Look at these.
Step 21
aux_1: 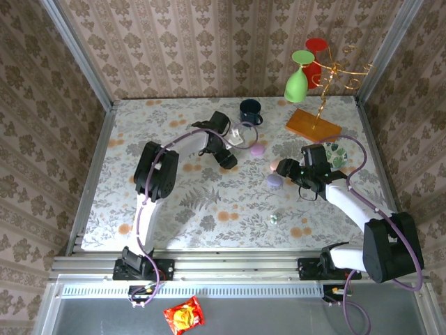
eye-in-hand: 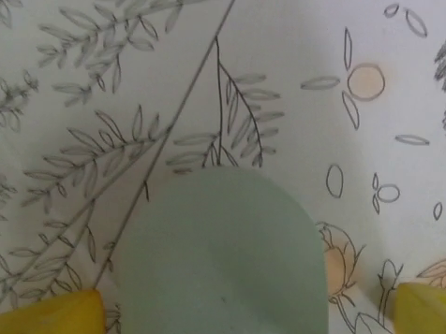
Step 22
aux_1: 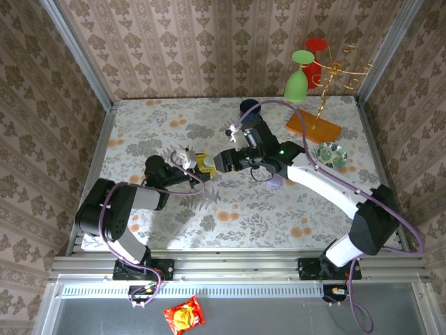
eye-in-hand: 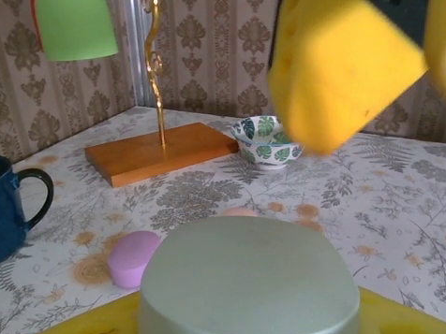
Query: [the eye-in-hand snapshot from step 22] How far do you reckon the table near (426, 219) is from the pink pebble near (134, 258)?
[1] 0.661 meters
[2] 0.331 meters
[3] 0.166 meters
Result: 2
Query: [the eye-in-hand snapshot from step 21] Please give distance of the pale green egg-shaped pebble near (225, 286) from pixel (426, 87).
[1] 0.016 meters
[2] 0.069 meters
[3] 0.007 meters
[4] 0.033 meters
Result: 2
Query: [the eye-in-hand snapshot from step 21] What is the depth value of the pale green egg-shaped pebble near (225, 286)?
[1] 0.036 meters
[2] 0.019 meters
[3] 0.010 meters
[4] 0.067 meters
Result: 4
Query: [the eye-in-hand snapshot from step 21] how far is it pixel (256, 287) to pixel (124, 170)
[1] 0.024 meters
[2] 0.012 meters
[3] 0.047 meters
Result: 3
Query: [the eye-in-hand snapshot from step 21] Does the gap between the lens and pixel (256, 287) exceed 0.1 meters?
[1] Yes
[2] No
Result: 2
